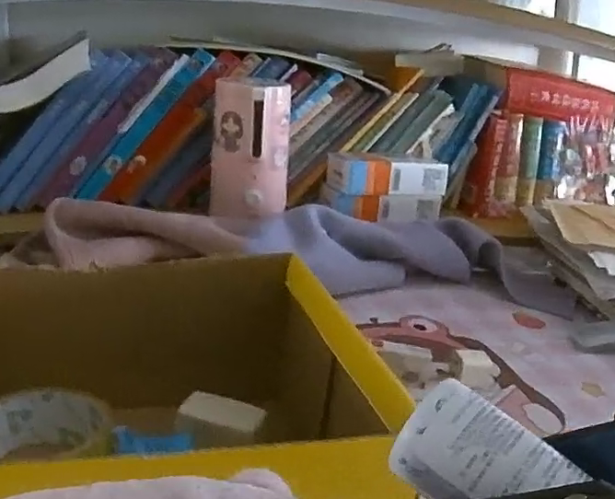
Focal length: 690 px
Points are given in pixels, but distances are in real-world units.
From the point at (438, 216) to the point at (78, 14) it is 21.3 inches.
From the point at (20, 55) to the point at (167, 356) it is 24.1 inches.
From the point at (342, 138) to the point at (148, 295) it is 18.1 inches.
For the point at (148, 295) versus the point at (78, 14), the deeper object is the point at (78, 14).
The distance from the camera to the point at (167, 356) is 18.3 inches.
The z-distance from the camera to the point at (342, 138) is 33.4 inches.
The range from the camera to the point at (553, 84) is 37.1 inches.
